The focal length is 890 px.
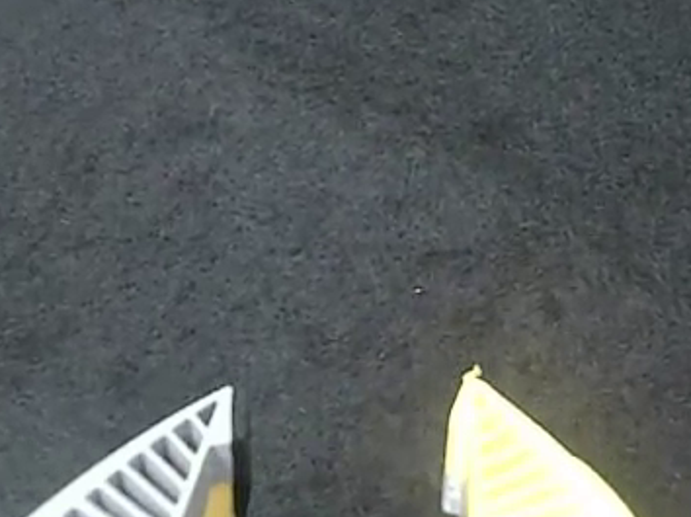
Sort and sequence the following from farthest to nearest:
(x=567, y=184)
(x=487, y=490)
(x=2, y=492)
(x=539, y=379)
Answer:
(x=567, y=184), (x=539, y=379), (x=2, y=492), (x=487, y=490)

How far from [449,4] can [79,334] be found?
0.404 feet

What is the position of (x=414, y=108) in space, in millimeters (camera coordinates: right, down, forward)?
(16, -35, 209)

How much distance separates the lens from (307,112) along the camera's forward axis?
20.6cm

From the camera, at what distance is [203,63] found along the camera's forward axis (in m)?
0.21

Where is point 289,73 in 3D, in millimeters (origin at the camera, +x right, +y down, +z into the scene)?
(-13, -44, 211)

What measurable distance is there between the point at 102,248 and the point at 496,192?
0.09m

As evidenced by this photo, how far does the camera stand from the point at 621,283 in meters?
0.19

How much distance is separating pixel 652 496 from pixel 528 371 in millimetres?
32

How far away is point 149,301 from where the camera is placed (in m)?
0.18

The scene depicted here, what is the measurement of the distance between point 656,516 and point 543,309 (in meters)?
0.04

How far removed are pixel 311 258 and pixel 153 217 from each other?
1.39 inches

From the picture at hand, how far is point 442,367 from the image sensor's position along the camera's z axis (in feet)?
0.58

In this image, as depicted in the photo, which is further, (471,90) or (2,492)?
(471,90)

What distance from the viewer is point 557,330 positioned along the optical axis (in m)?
0.18

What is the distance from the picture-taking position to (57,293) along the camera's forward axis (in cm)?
17.8

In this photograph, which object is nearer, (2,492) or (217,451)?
(217,451)

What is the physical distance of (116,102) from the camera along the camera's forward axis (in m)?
0.20

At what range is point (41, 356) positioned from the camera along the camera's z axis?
0.17 metres

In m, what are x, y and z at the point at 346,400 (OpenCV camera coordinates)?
(0.000, 0.028, 0.172)

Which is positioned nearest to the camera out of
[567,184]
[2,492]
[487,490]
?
[487,490]

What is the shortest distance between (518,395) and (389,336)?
2.8cm

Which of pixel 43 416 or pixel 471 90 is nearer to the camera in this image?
pixel 43 416
